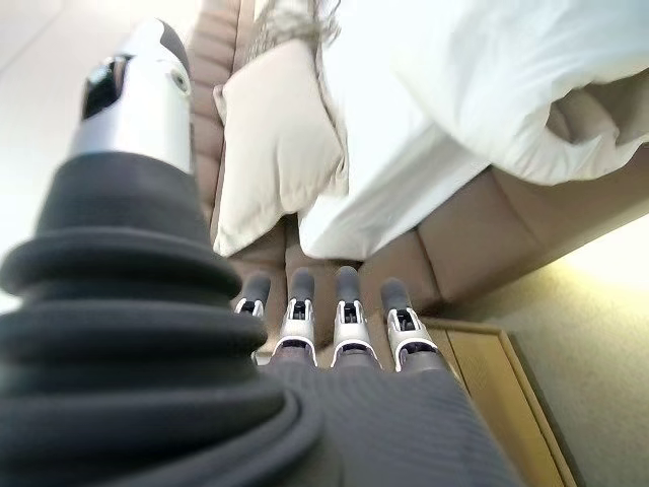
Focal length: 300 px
Operator: Pick the nearer of the spot at (501, 361) and the spot at (521, 143).
Robot: Of the spot at (501, 361) and the spot at (521, 143), the shallower in depth is the spot at (521, 143).
Operator: What's the z-distance of the spot at (267, 48) from the camera? Measure in centimetres.
Robot: Judging by eye, the spot at (267, 48) is 99.6cm from the camera.
Operator: The spot at (543, 403): more than 30cm from the lens or not?
Robot: Yes
Operator: Tell me the distance from the viewpoint to the spot at (251, 39). Measure in centimetres.
Robot: Judging by eye, the spot at (251, 39) is 108.9cm from the camera.
Operator: depth from camera for the spot at (202, 103)
Measure in centimetres.
Robot: The depth of the spot at (202, 103) is 105.0cm.
Operator: Measure the spot at (373, 140) to the spot at (543, 403), straight line. Measure in centimetres.
Robot: The Euclidean distance from the spot at (373, 140) to the spot at (543, 403) measures 60.1cm.
Operator: What's the z-distance of the spot at (373, 140) from the camera? Measure in centimetres.
Robot: The depth of the spot at (373, 140) is 59.5cm.
